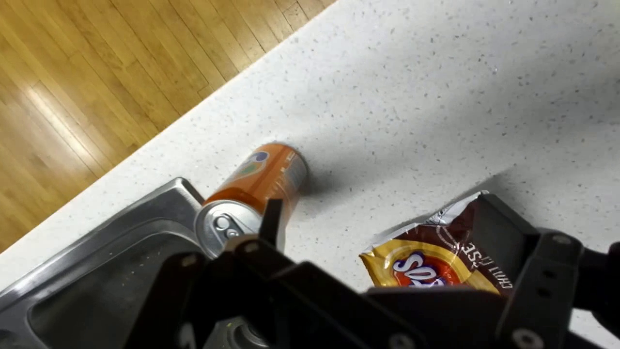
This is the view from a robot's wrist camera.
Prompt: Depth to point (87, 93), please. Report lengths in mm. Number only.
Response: 1359

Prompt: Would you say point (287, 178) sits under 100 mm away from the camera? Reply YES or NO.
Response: NO

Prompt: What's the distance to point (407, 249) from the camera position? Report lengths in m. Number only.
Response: 0.297

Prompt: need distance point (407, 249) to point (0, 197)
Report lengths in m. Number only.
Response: 2.095

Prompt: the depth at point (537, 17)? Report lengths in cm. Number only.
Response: 23.6

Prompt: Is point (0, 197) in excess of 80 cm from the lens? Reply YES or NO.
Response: YES

